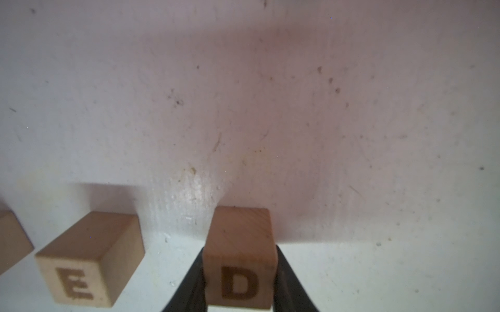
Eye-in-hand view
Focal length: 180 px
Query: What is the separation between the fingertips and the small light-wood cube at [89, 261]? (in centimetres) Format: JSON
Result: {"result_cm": 7.1}
